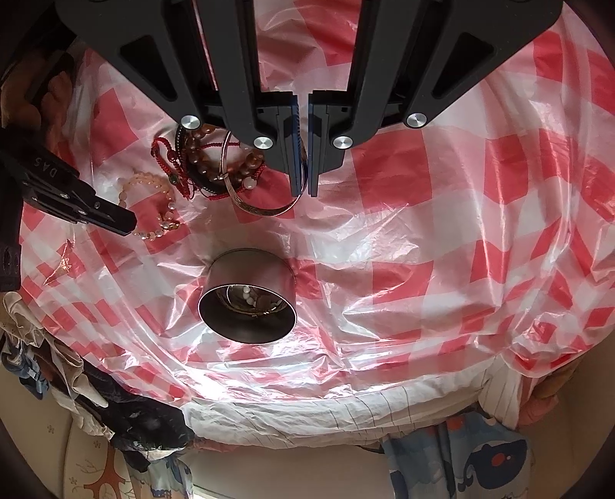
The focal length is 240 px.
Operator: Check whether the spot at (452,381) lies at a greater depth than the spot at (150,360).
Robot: yep
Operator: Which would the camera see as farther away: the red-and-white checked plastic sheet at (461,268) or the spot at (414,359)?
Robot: the spot at (414,359)
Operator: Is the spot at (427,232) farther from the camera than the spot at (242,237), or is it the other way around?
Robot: the spot at (242,237)
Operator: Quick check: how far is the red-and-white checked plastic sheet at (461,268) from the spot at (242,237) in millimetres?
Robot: 217 millimeters
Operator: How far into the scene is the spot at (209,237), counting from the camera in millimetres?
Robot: 216 millimeters
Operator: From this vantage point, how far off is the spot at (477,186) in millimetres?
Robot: 153 millimeters
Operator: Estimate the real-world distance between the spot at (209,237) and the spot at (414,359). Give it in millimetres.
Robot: 375 millimeters
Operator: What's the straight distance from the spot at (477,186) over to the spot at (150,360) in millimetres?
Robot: 608 millimeters
